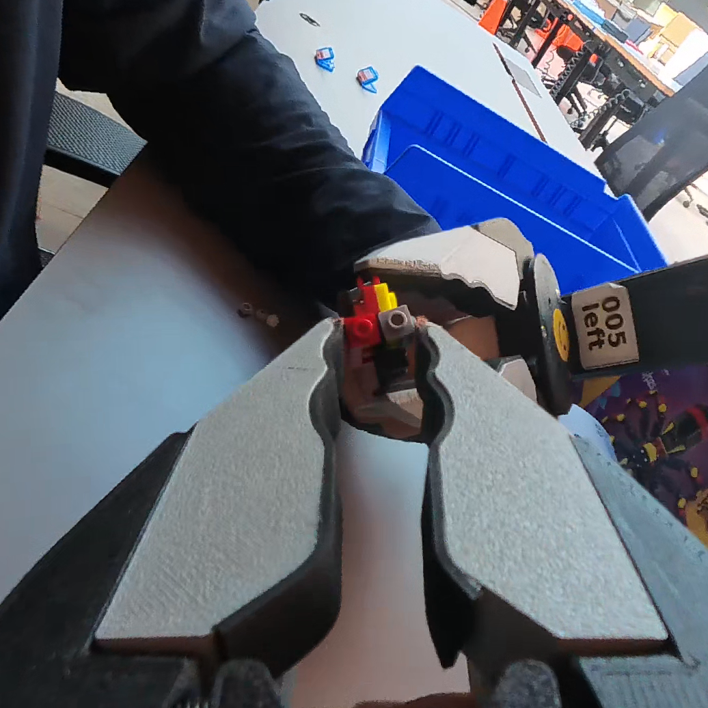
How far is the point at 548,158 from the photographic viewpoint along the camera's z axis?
23.33 inches

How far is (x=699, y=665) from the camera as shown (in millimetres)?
57

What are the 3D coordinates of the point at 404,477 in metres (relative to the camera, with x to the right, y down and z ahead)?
(0.032, 0.075, 0.322)

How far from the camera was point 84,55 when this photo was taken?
0.352 m

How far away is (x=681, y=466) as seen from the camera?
32.3cm

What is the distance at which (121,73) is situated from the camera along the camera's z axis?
1.188ft

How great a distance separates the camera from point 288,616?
0.221ft

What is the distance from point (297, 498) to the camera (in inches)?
3.22

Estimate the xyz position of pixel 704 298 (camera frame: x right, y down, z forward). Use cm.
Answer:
(14.9, -2.2, 22.4)

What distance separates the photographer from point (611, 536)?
0.073 m

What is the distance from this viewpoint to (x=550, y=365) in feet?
0.771

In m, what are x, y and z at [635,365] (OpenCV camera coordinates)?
(0.132, 0.007, 0.248)
